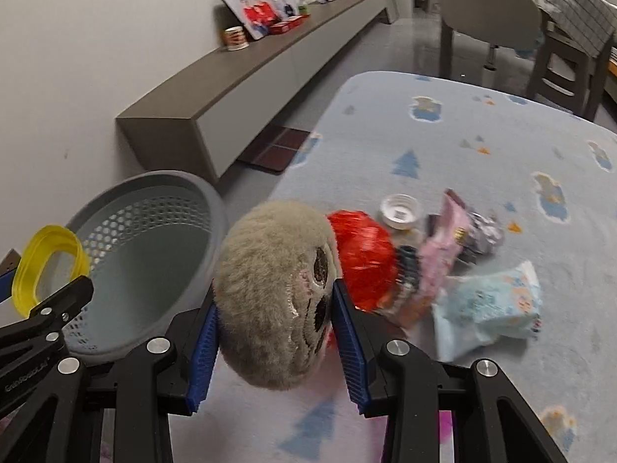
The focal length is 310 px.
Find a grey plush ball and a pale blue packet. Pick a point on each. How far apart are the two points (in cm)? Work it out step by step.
Grey plush ball: pixel (277, 271), depth: about 9.3 cm
Pale blue packet: pixel (475, 311), depth: about 17.9 cm
Gap in the image plane: about 15.1 cm
Depth gap = 17.9 - 9.3 = 8.6 cm
Distance = sqrt(gap in the image plane^2 + depth gap^2) = sqrt(15.1^2 + 8.6^2) = 17.4 cm
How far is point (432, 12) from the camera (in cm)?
277.8
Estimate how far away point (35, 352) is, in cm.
9.5
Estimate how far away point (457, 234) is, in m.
0.217
